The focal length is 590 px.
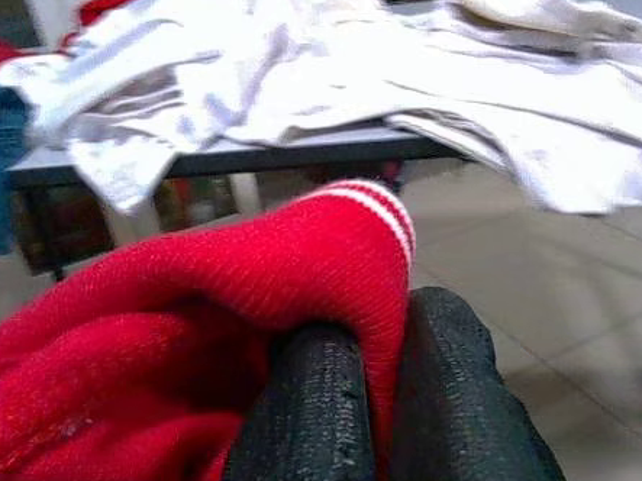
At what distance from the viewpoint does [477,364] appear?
7.1cm

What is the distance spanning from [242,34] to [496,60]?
0.722 ft

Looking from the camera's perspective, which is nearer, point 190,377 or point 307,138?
point 190,377

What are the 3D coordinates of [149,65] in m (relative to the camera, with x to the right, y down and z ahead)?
(-0.139, -0.142, 0.480)

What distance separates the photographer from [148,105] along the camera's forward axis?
48.6 cm

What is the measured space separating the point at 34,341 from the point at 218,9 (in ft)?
1.69

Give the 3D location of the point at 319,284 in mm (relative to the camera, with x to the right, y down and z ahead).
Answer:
(0, 5, 72)

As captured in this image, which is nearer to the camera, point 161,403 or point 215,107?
point 161,403

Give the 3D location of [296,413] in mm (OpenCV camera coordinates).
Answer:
(-3, 18, 62)

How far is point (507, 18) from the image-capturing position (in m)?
0.52

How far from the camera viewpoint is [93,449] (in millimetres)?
78

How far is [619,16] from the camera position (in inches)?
17.71

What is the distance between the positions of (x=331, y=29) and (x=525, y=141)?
282 mm

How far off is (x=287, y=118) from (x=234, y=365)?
1.323 feet

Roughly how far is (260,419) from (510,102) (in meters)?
0.41

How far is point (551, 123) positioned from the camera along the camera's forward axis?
0.41 metres

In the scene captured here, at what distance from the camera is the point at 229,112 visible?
1.585ft

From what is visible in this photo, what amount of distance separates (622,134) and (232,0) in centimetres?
36.9

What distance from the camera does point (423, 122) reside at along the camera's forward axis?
444 mm

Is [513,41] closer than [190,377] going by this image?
No

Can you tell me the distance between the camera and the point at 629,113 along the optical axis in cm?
40.2
